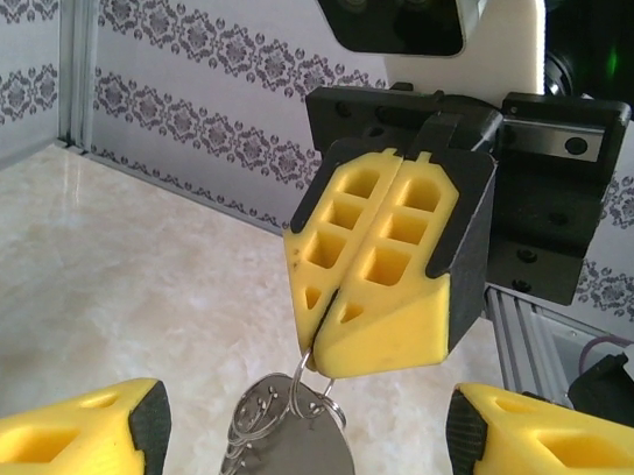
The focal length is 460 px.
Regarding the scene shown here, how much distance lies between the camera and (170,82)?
0.685 metres

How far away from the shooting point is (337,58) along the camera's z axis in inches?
24.41

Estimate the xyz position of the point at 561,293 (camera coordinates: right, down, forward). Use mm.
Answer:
(84, 20, 160)

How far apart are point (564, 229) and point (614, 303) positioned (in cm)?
68.1

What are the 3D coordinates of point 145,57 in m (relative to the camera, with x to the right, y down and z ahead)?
(-0.257, -0.269, 0.674)

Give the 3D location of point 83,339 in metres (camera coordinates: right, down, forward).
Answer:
(-0.222, 0.097, 0.427)

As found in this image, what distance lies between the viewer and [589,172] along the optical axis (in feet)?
0.463

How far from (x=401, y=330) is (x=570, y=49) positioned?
0.505 ft

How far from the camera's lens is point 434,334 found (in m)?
0.122

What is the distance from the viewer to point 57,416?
2.88 inches

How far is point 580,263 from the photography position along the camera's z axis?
0.490ft

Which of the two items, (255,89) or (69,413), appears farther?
(255,89)

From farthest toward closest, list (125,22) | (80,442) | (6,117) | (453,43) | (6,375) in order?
(125,22)
(6,117)
(6,375)
(453,43)
(80,442)

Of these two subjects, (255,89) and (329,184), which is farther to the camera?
(255,89)

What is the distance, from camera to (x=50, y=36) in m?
0.638

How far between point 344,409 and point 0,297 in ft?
1.165

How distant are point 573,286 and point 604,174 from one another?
40mm

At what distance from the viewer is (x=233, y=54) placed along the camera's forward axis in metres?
0.645

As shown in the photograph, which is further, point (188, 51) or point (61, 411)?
point (188, 51)

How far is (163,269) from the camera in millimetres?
539

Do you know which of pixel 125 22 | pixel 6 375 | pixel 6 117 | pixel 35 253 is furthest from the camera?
pixel 125 22

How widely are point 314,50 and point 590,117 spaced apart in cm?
54.1

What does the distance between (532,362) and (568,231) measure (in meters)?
0.536
